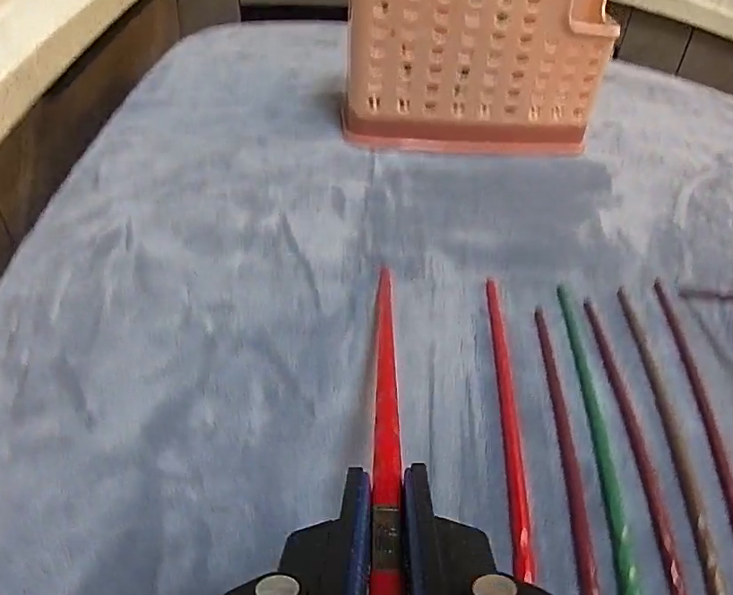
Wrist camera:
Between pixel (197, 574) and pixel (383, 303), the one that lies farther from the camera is pixel (383, 303).
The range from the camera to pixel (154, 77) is 45.0 centimetres.
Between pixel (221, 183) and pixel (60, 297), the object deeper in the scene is pixel (221, 183).
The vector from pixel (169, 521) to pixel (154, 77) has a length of 40.0 centimetres.
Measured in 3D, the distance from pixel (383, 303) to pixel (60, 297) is 18.1 centimetres.
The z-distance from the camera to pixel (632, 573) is 18.7 centimetres.
